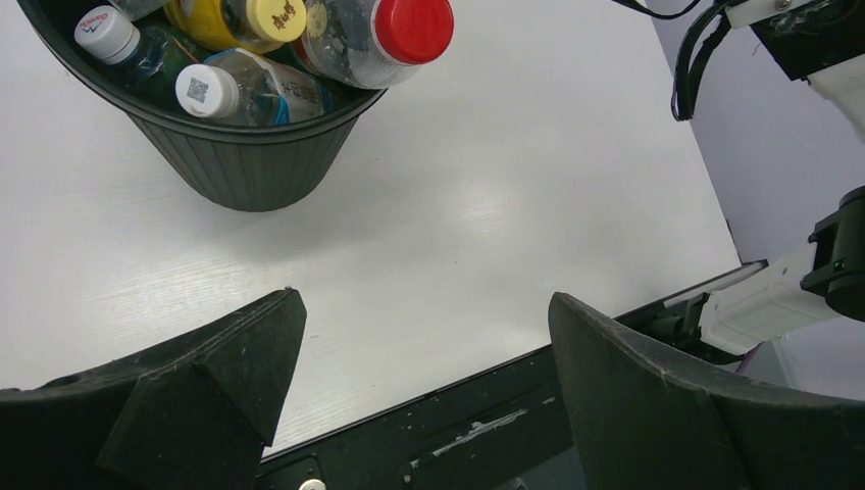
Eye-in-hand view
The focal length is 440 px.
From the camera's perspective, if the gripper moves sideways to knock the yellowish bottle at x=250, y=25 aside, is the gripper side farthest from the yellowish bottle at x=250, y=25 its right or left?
right
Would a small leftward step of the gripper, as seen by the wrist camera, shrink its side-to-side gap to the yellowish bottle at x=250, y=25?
yes
